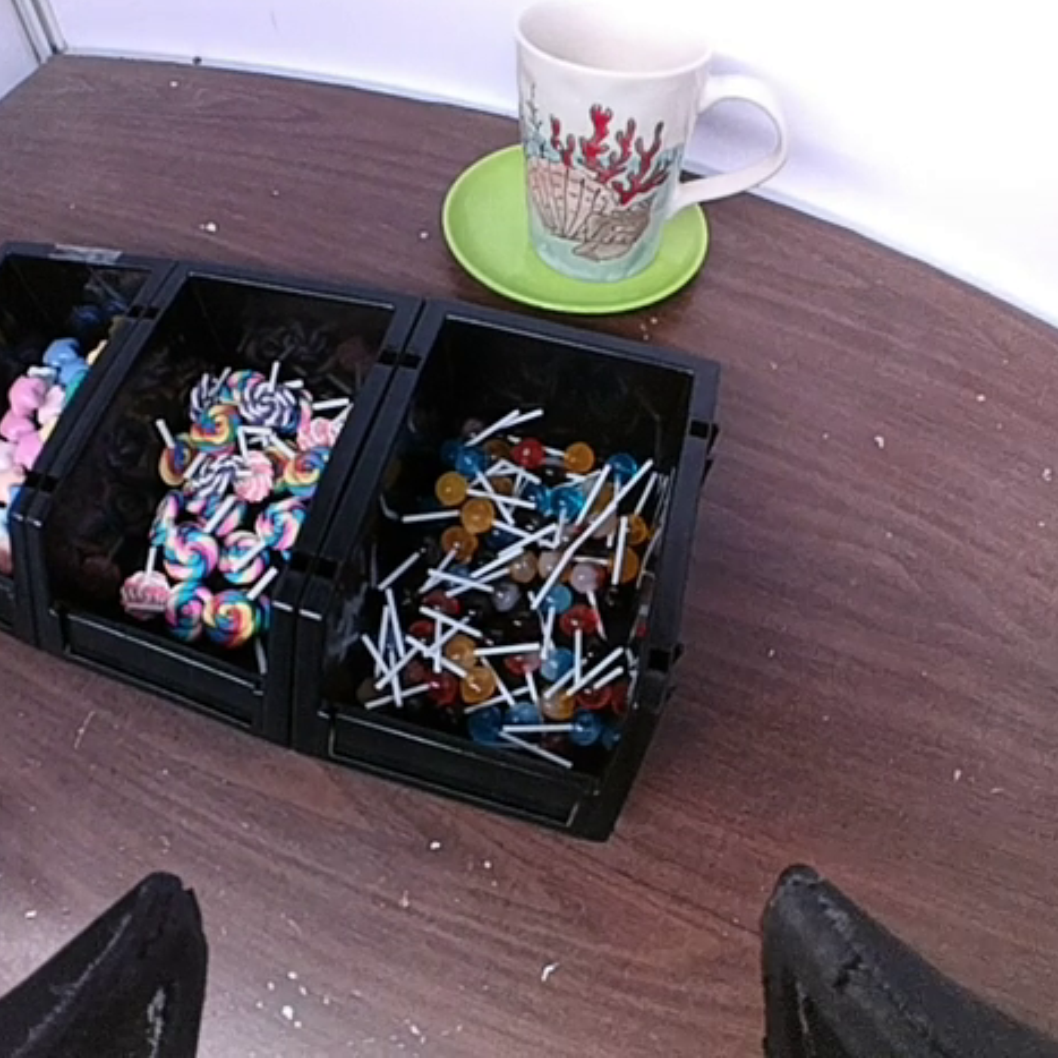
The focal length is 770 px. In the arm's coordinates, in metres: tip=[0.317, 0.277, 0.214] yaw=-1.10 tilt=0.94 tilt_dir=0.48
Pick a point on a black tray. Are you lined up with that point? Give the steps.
Black tray: at (619, 395)
Spot straight below the gripper: (494, 914)
Offset right in the picture ≈ 0.057 m
Offset up in the picture ≈ 0.194 m
Picture right, in the arm's axes = (cos(yaw), sin(yaw)) = (cos(-1.10), sin(-1.10)) = (0.454, -0.891)
Picture up, in the arm's axes = (-sin(yaw), cos(yaw)) = (0.891, 0.454)
Move = offset right · picture right + offset up · picture up = 0.057 · (0.454, -0.891) + 0.194 · (0.891, 0.454) = (0.199, 0.037) m
New position = tip + move = (0.317, 0.277) + (0.199, 0.037) = (0.516, 0.314) m
Length of the move = √(0.199² + 0.037²) = 0.202 m
Lined up (within 0.02 m)? 0.202 ≥ 0.02, so no
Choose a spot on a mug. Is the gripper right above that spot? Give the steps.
Mug: at (619, 89)
Spot straight below the gripper: (494, 914)
Offset right in the picture ≈ 0.065 m
Offset up in the picture ≈ 0.297 m
Picture right, in the arm's axes = (cos(yaw), sin(yaw)) = (cos(-1.10), sin(-1.10)) = (0.454, -0.891)
Picture up, in the arm's axes = (-sin(yaw), cos(yaw)) = (0.891, 0.454)
Move = offset right · picture right + offset up · picture up = 0.065 · (0.454, -0.891) + 0.297 · (0.891, 0.454) = (0.294, 0.077) m
New position = tip + move = (0.317, 0.277) + (0.294, 0.077) = (0.611, 0.354) m
Length of the move = √(0.294² + 0.077²) = 0.304 m
Lined up (within 0.02 m)? 0.304 ≥ 0.02, so no
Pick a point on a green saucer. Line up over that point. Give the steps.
Green saucer: at (483, 218)
Spot straight below the gripper: (494, 914)
Offset right in the picture ≈ 0.006 m
Offset up in the picture ≈ 0.362 m
Picture right, in the arm's axes = (cos(yaw), sin(yaw)) = (cos(-1.10), sin(-1.10)) = (0.454, -0.891)
Picture up, in the arm's axes = (-sin(yaw), cos(yaw)) = (0.891, 0.454)
Move = offset right · picture right + offset up · picture up = 0.006 · (0.454, -0.891) + 0.362 · (0.891, 0.454) = (0.325, 0.159) m
New position = tip + move = (0.317, 0.277) + (0.325, 0.159) = (0.642, 0.436) m
Length of the move = √(0.325² + 0.159²) = 0.362 m
Already lined up (within 0.02 m)? 0.362 ≥ 0.02, so no
